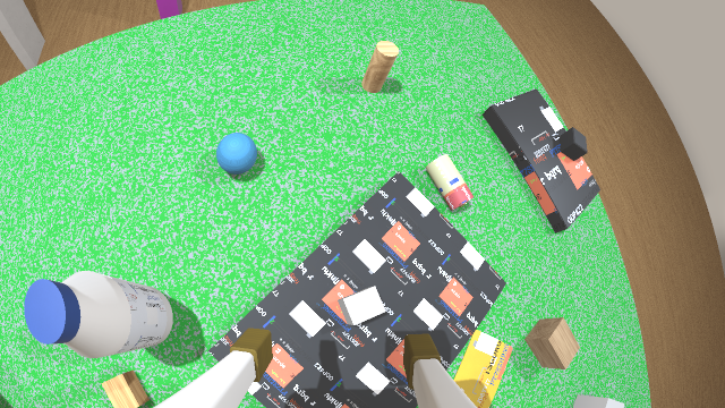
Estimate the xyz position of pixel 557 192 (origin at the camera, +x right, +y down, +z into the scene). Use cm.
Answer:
(23.6, -1.4, 33.1)

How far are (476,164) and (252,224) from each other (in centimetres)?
24.2

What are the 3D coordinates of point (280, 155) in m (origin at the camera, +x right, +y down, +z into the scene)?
(-0.075, -0.044, 0.280)

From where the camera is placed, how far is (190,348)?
0.679 feet

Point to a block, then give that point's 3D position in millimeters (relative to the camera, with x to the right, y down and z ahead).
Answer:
(361, 306), at (0, 72, 215)

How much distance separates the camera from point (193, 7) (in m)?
1.174

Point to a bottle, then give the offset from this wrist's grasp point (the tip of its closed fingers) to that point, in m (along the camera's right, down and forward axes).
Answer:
(97, 314), offset (-0.123, 0.000, 0.001)

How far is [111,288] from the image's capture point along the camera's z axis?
0.130 metres

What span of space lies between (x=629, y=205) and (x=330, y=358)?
217.6 cm

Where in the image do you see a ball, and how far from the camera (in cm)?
(236,153), 23.5 cm

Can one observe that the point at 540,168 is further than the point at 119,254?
Yes

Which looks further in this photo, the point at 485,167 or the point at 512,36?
the point at 512,36

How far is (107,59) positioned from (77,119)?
0.087 metres

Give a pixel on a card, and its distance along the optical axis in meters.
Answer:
[483,368], 0.259 meters

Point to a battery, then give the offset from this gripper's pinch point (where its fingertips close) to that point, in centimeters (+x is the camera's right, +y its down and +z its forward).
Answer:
[449, 181], offset (9.1, -7.6, 17.8)

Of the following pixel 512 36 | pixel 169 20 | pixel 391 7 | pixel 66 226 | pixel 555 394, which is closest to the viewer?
pixel 66 226

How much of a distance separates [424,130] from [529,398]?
31.5 centimetres

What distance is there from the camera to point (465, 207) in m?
0.312

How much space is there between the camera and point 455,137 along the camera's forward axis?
1.115ft

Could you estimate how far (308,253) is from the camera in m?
0.258

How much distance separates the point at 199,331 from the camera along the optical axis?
0.701 feet

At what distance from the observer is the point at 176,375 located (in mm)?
196

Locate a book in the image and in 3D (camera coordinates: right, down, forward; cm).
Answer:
(410, 289), at (4.0, 7.0, 25.2)
